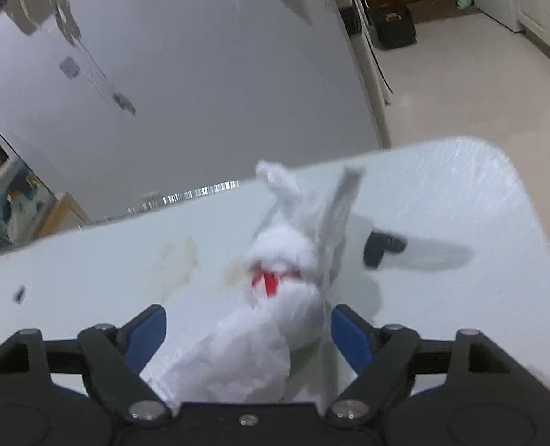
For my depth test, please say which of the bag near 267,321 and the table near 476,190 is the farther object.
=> table
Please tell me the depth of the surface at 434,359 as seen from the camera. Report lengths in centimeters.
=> 8.3
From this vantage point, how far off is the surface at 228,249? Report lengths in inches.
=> 9.6
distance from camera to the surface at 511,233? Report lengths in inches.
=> 6.4
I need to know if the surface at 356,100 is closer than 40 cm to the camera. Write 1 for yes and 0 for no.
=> 0
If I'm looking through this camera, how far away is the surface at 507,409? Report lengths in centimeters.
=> 4.8
